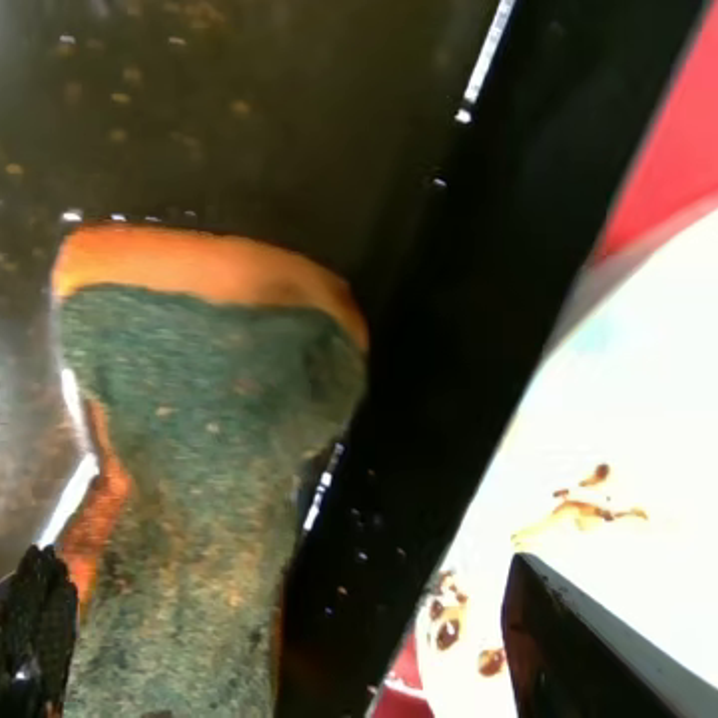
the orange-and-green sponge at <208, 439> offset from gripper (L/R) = Left 1.1 cm.
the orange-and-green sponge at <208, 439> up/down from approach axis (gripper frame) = Up 1.7 cm.
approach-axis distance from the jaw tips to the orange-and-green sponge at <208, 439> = 1.4 cm.
